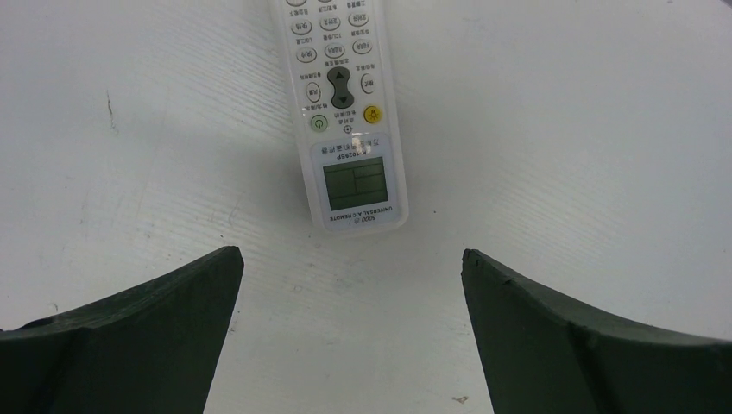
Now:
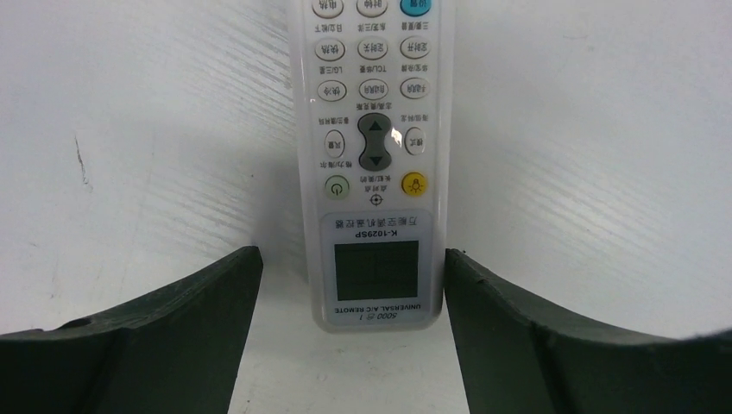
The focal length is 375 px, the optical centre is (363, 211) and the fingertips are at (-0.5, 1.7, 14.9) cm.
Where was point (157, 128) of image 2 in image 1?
[171, 83]
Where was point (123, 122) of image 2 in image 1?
[145, 79]
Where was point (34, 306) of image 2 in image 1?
[66, 230]
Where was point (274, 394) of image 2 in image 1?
[261, 304]
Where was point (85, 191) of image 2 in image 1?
[112, 134]
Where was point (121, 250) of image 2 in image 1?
[139, 180]
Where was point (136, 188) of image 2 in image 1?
[153, 130]
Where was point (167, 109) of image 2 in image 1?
[178, 69]
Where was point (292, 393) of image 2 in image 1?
[276, 302]
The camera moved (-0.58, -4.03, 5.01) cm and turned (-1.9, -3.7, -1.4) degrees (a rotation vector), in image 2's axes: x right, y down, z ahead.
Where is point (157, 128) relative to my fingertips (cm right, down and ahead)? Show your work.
In image 1: (171, 83)
Lens distortion: small
With the camera's turn undone = (171, 83) rotated by (1.9, 3.7, 1.4) degrees = (202, 69)
Parallax in y = 69 - 128 = -59 px
Pixels from centre = 69 - 211 = -142 px
Depth = (focal length × move down - pixels from centre × move ahead) / parallax = (375 × (-4.03) - (-142) × 5.01) / (-59) = (-1511.25 - (-711.42)) / (-59) = -799.83 / (-59) = 13.6 cm
Right of the camera = (x - centre x) × depth / focal length = (157 - 363) × 13.6 / 375 = -7.5 cm
Down from the camera = (y - centre y) × depth / focal length = (128 - 211) × 13.6 / 375 = -3.0 cm
From the fingertips = (right, down, depth) - fingertips = (-7.5, -3.0, 13.6) - (-0.5, 1.7, 14.9) = (-7.0, -4.7, -1.3) cm
Between the fingers? no
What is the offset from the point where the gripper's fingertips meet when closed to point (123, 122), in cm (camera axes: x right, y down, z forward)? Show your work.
In image 1: (145, 79)
Lens distortion: small
With the camera's turn undone = (145, 79) rotated by (1.9, 3.7, 1.4) degrees = (177, 65)
Parallax in y = 65 - 122 = -57 px
Pixels from centre = 65 - 211 = -146 px
Depth = (focal length × move down - pixels from centre × move ahead) / parallax = (375 × (-4.03) - (-146) × 5.01) / (-57) = (-1511.25 - (-731.46)) / (-57) = -779.79 / (-57) = 13.7 cm
Right of the camera = (x - centre x) × depth / focal length = (123 - 363) × 13.7 / 375 = -8.8 cm
Down from the camera = (y - centre y) × depth / focal length = (122 - 211) × 13.7 / 375 = -3.3 cm
From the fingertips = (right, down, depth) - fingertips = (-8.8, -3.3, 13.7) - (-0.5, 1.7, 14.9) = (-8.3, -5.0, -1.2) cm
Between the fingers? no
